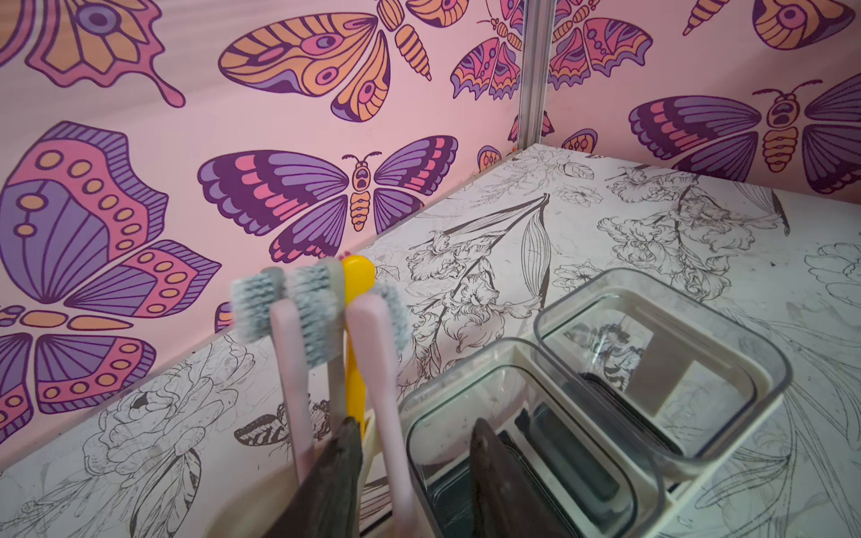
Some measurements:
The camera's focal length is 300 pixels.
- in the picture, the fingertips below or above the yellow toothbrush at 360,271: below
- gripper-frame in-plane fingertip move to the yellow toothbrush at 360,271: left by 1.8 cm, then up by 4.3 cm
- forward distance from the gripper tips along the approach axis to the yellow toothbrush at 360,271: 2.2 cm
